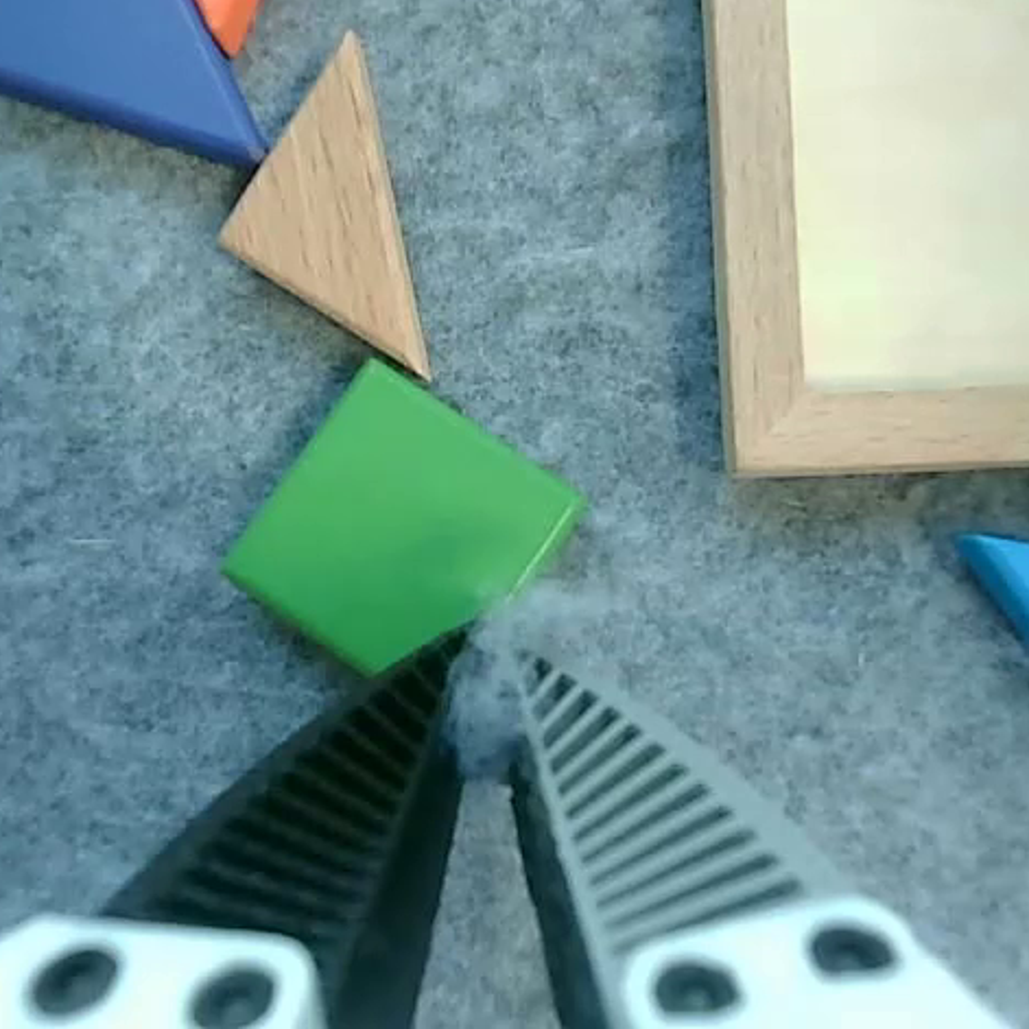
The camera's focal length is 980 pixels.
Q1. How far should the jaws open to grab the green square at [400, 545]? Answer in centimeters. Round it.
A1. 3 centimeters

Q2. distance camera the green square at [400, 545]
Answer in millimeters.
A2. 129 millimeters

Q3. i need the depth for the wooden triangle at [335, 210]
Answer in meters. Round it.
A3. 0.13 meters

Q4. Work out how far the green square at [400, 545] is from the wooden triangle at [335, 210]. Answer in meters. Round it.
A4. 0.05 meters

